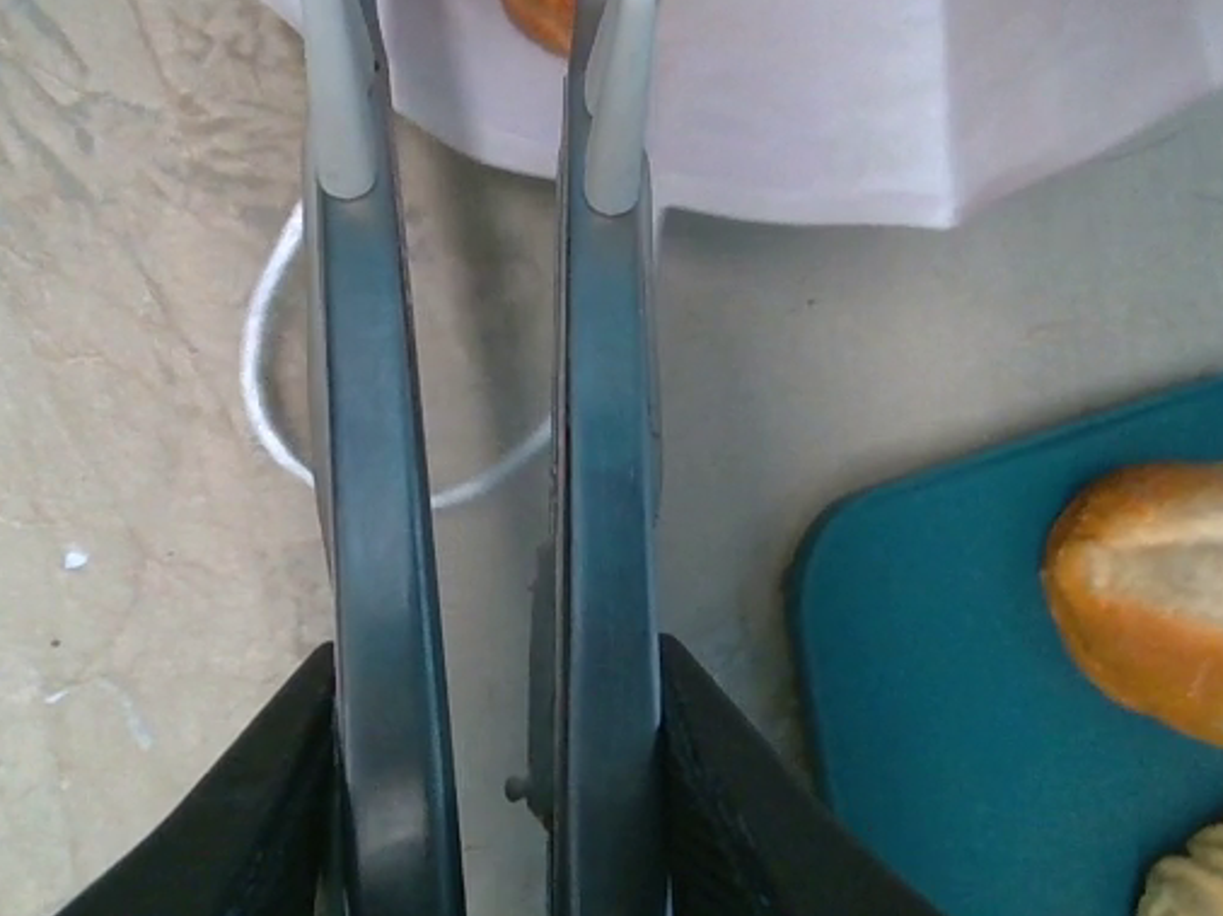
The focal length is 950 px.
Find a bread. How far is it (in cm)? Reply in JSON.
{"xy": [1149, 554], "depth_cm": 29.9}
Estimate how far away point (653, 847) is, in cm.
7.4
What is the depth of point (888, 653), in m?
0.293
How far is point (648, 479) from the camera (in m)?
0.081
